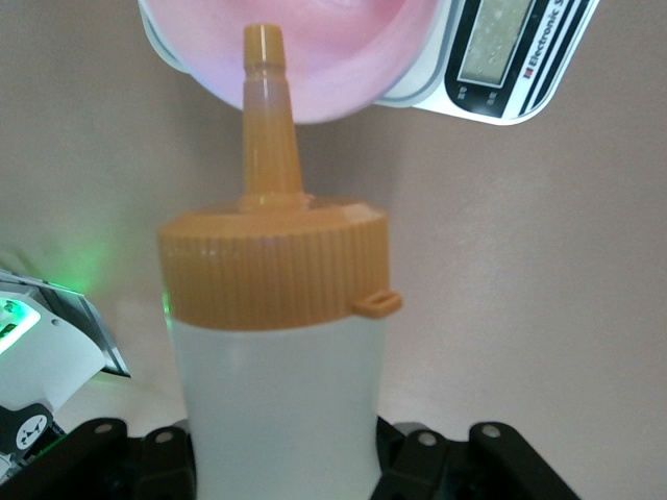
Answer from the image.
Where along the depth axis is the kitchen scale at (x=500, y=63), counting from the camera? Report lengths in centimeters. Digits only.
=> 18.2
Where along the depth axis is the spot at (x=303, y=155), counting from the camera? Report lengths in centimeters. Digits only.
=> 26.3
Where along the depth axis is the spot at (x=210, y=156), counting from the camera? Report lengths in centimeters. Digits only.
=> 28.2
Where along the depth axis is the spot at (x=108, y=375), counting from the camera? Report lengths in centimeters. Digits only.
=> 59.6
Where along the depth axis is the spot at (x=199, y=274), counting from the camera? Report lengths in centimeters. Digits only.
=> 8.0
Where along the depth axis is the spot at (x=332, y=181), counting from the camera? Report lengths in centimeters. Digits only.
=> 27.2
